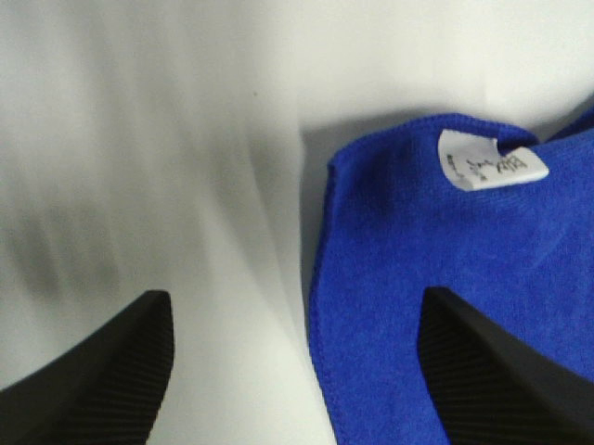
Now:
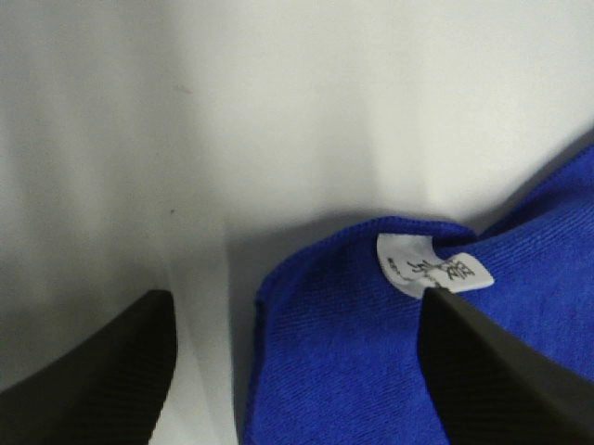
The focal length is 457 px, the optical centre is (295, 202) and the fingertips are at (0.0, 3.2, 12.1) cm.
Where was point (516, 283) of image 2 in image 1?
[575, 186]
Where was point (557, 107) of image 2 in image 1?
out of view
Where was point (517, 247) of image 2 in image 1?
[579, 149]
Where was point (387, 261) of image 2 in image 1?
[446, 157]
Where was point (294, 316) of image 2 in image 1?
[359, 201]
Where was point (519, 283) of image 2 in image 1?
[578, 187]
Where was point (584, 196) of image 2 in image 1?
out of view
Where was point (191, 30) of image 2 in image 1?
out of view
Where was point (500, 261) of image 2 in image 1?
[561, 162]
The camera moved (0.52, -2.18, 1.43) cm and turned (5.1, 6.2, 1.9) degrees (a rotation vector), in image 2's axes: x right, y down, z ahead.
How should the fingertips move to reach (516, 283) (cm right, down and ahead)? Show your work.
In image 1: (575, 186)
Lens distortion: small
Corrected for the turn = (575, 186) rotated by (-5.1, -6.2, -1.9) degrees = (511, 219)
Disparity in y = 219 - 283 = -64 px
Pixels from centre = 219 - 202 = 17 px
Depth = (focal length * move down - pixels from centre * move ahead) / disparity = (457 * (-2.18) - 17 * 1.43) / (-64) = (-996.26 - 24.31) / (-64) = -1020.57 / (-64) = 15.9 cm
Right of the camera = (x - centre x) * depth / focal length = (516 - 295) * 15.9 / 457 = 7.7 cm
Down from the camera = (y - centre y) * depth / focal length = (283 - 202) * 15.9 / 457 = 2.8 cm
Offset = (right, down, depth) - fingertips = (7.7, 2.8, 15.9) - (0.0, 3.2, 12.1) = (7.7, -0.4, 3.8) cm
Would the fingertips close on that exact spot? no
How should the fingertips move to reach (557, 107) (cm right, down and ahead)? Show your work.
In image 1: out of view, so can't triangulate
Depth ~ 17.9 cm
Right of the camera ~ 10.1 cm
Down from the camera ~ -3.7 cm
Offset = (right, down, depth) - fingertips = (10.1, -3.7, 17.9) - (0.0, 3.2, 12.1) = (10.1, -6.9, 5.8) cm
Would the fingertips close on that exact spot? no
